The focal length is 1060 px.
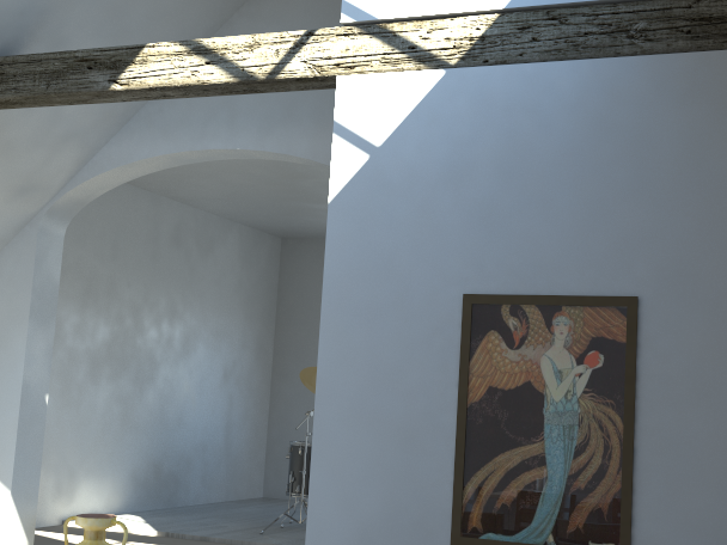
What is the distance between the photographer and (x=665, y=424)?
13.4ft

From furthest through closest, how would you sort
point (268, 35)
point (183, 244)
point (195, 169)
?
point (183, 244) > point (195, 169) > point (268, 35)

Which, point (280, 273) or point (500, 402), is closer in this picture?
point (500, 402)

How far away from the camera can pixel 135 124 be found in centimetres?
690

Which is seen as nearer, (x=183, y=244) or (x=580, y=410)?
(x=580, y=410)

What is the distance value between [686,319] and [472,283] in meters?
0.90

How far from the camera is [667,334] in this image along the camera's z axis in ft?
13.6

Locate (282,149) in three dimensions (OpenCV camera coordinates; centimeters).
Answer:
(-49, -74, 644)

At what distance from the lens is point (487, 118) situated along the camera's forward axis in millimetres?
4566

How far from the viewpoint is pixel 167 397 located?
10.2 m

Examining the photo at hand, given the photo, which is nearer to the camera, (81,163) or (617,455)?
(617,455)

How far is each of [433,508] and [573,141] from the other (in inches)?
64.6

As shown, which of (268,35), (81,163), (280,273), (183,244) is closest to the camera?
(268,35)

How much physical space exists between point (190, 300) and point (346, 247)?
6.07 metres

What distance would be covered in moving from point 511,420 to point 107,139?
12.3 feet

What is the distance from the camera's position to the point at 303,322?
12.0 meters

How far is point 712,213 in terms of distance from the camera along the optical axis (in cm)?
413

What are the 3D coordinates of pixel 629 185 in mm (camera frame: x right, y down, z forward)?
(1083, -353, 4273)

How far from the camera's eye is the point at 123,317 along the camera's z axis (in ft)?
31.5

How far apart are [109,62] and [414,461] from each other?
8.50ft

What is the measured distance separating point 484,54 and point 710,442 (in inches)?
74.8

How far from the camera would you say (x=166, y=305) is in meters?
10.2

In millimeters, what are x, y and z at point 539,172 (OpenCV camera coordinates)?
(743, -420, 4435)
